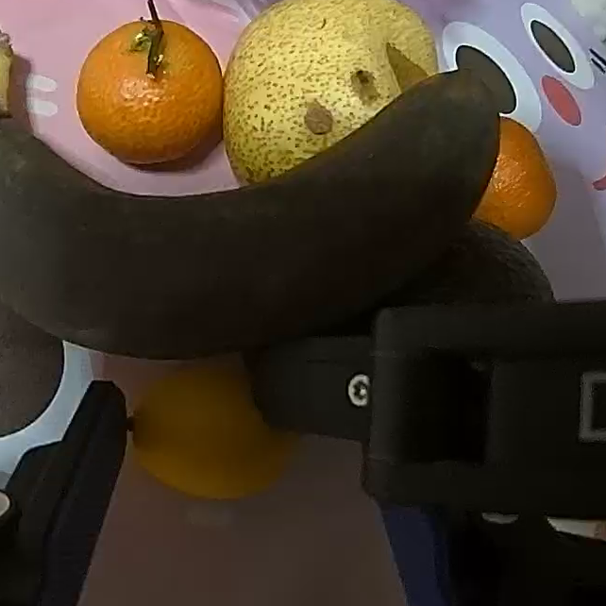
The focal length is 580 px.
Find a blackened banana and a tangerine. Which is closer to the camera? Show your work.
Blackened banana: at (200, 253), depth: about 10.3 cm
Tangerine: at (149, 92), depth: about 13.5 cm
Comparison: 10.3 < 13.5
Closer: blackened banana
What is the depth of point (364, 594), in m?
0.138
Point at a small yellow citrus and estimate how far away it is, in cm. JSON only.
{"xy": [205, 437], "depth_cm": 11.7}
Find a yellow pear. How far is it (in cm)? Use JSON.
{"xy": [315, 74], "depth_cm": 12.8}
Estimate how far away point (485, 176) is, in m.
0.110
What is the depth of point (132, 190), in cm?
15.8
